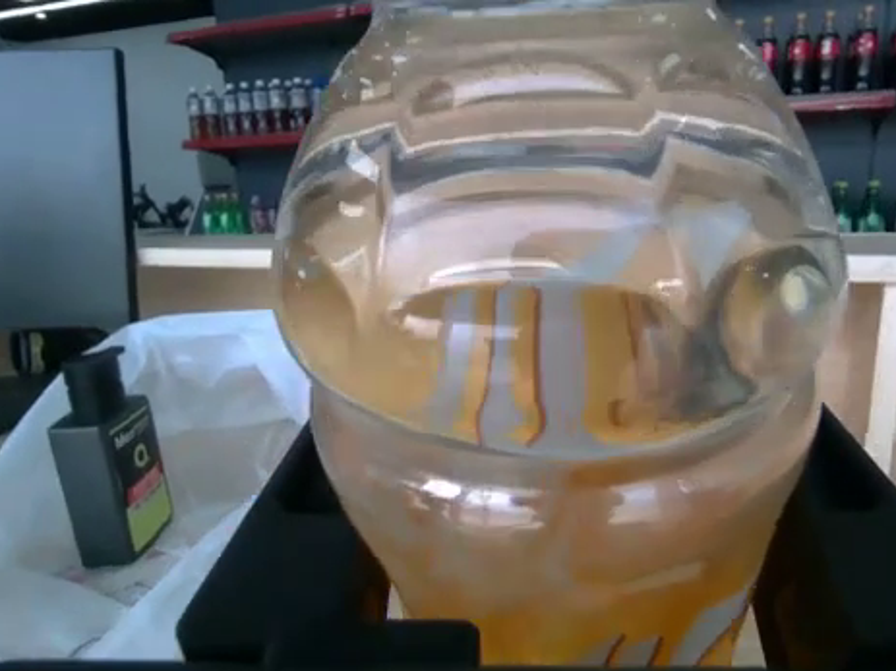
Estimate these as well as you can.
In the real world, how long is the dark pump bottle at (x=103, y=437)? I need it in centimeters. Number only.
14.3
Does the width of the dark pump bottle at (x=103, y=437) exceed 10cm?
no
